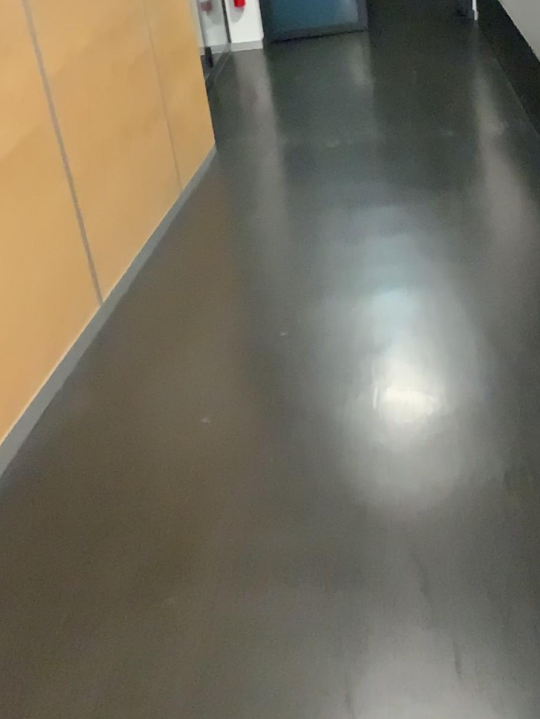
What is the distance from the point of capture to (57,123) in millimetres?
3437

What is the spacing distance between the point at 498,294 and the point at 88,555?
6.01 ft

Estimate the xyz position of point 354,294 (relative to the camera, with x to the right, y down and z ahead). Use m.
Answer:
(0.33, -0.25, 3.67)

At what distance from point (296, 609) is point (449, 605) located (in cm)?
33

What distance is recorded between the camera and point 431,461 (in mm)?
2563

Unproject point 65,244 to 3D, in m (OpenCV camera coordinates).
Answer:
(-0.74, -0.42, 3.47)

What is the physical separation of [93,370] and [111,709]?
63.3 inches

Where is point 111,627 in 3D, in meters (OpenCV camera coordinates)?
(-0.34, 0.58, 2.14)

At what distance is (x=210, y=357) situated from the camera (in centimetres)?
336

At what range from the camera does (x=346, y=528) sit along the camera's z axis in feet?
7.73

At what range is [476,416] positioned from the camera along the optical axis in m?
2.73

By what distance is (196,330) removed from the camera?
3582 mm

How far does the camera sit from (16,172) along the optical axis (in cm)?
304

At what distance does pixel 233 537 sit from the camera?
7.84 feet

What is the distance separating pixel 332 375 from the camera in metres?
3.09

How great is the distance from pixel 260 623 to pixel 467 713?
0.49m
